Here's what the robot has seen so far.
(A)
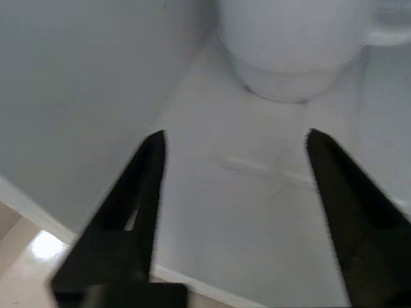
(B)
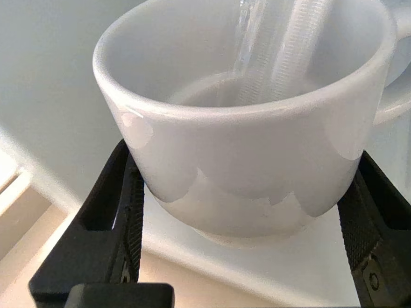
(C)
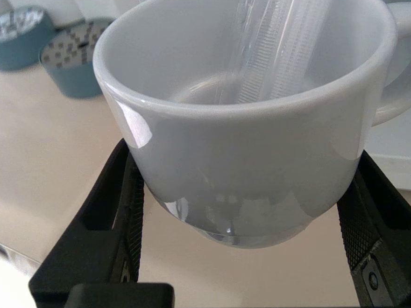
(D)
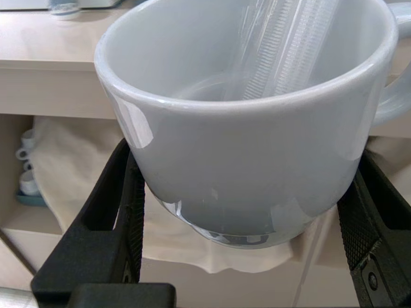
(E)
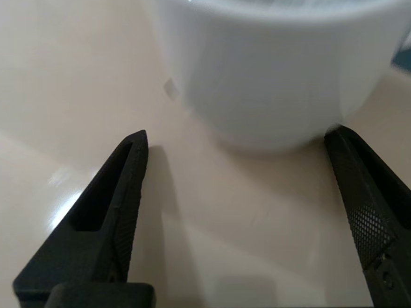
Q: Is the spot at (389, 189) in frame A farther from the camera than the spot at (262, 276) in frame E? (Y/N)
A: Y
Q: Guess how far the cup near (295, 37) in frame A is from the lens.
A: 13.9 cm
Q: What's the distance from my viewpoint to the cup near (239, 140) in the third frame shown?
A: 6.5 cm
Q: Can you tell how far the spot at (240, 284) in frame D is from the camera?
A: 82.5 cm
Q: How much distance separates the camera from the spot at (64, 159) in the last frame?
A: 11.1 cm
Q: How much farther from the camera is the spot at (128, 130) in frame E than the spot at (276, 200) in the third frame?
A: 3.3 cm
